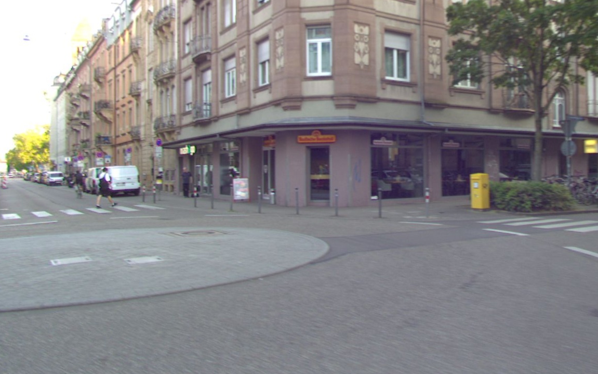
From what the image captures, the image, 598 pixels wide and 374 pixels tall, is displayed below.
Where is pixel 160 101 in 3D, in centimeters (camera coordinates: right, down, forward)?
(-995, -609, 3889)

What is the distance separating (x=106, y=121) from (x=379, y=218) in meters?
44.2

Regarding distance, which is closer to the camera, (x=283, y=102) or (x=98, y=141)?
(x=283, y=102)

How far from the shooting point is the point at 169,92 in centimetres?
3637

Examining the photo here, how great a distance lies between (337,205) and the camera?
20194 mm

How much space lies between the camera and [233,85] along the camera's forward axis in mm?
26519

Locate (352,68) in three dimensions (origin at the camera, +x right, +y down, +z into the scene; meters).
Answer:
(2.11, -4.50, 20.07)

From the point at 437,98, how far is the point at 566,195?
23.4 ft

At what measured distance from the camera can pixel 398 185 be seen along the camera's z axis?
25.1m

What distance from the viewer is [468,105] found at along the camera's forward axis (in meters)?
23.3

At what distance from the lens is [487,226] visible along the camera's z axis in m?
13.7

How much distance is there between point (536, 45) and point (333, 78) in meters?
8.63

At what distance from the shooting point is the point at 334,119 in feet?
66.4

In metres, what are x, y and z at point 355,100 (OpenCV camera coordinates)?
(2.24, -3.30, 20.07)

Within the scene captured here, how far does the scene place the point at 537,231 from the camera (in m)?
11.9

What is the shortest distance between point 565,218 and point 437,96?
864cm

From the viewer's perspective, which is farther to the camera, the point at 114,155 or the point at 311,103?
the point at 114,155

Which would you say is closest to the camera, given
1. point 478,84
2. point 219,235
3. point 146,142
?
point 219,235

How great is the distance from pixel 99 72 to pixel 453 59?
50714 millimetres

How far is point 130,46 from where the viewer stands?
44223 millimetres

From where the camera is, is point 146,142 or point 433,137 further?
point 146,142

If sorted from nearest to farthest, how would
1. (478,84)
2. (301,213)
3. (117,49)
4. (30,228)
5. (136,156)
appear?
(30,228) → (301,213) → (478,84) → (136,156) → (117,49)

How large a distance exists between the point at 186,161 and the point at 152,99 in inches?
378
